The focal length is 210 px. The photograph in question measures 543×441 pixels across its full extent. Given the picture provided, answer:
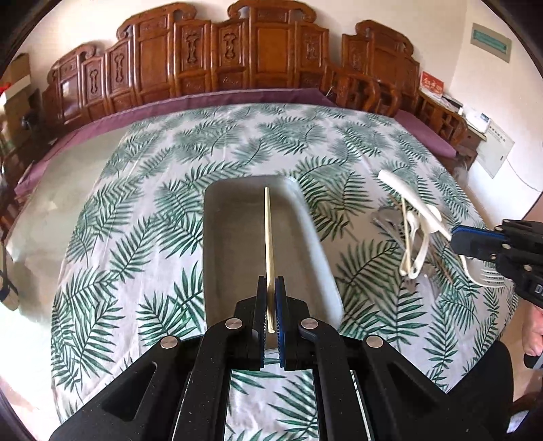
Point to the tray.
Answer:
(307, 231)

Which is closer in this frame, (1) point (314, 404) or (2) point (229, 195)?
(1) point (314, 404)

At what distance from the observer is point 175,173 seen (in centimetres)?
35.0

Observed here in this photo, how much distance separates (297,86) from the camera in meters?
1.046

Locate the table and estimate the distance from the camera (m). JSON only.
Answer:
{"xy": [142, 217], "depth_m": 0.286}

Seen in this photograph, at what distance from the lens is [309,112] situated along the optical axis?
557 millimetres

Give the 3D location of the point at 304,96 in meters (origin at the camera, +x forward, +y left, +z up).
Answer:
(0.957, -0.183, 0.732)

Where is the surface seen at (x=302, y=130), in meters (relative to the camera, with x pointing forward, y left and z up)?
(0.474, -0.078, 0.252)

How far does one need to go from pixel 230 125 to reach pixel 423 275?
1.707ft

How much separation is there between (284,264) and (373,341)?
192mm

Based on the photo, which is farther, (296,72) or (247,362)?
(296,72)

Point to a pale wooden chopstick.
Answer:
[267,234]

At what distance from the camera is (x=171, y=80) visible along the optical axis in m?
0.884

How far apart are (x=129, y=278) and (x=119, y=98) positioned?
1326 mm

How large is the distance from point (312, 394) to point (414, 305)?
0.181 meters

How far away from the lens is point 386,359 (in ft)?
0.181

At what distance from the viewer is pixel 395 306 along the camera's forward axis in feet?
0.744

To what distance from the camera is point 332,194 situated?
33.9 cm

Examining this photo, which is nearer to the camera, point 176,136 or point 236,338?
point 236,338

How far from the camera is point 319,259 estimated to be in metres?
0.219
